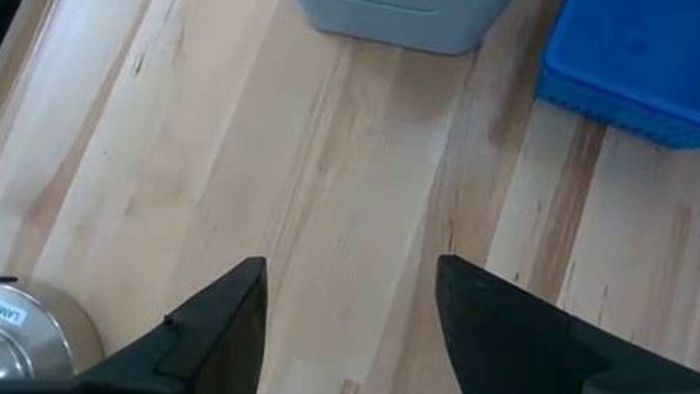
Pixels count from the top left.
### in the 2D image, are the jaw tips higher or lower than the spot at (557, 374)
higher

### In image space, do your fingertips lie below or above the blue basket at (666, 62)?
below

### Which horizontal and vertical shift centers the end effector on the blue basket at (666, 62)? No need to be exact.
right 8 inches, then up 1 inch

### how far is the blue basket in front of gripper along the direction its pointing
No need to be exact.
8 inches

